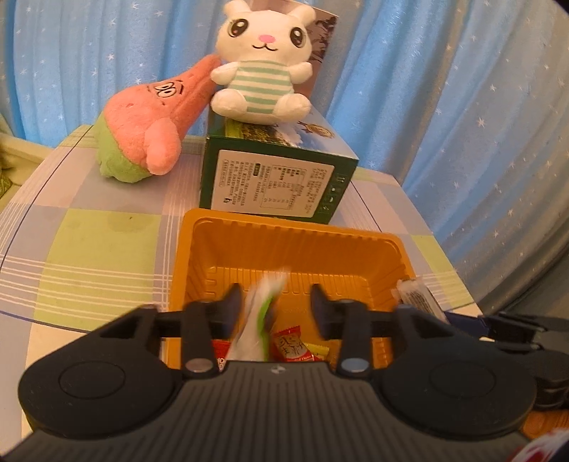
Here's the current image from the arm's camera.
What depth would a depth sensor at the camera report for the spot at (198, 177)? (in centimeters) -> 42.2cm
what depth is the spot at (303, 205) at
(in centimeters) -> 38.0cm
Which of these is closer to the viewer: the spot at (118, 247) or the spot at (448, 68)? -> the spot at (118, 247)
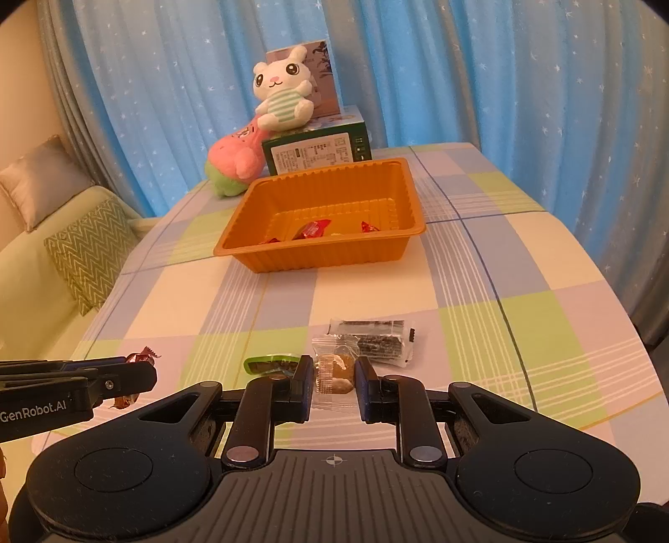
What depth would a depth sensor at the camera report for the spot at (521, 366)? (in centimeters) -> 25.4cm
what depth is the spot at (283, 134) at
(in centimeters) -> 55.5cm
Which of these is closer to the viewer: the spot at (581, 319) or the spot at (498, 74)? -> the spot at (581, 319)
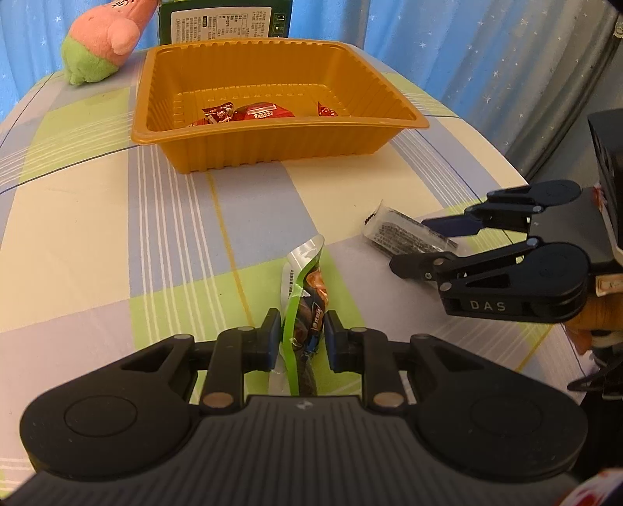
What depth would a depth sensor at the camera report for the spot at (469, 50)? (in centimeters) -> 68.9cm
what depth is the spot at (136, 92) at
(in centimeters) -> 32.1cm
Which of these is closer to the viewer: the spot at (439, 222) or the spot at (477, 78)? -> the spot at (439, 222)
